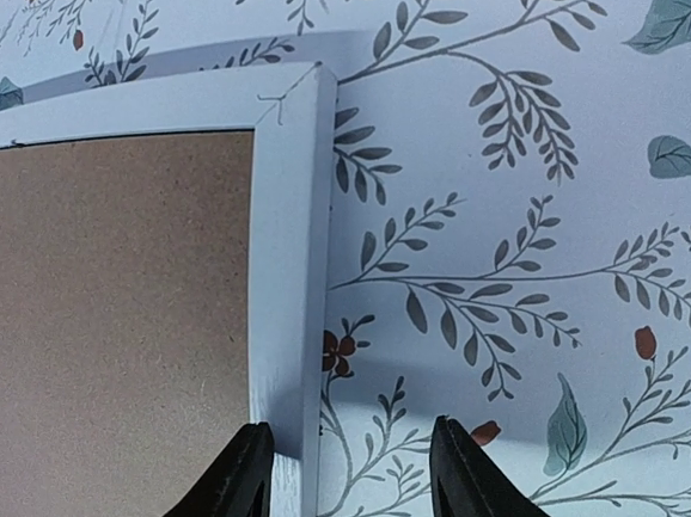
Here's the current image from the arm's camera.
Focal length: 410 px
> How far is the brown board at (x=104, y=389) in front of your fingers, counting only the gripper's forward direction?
Approx. 2.2 centimetres.
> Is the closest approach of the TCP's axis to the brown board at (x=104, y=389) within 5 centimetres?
No.
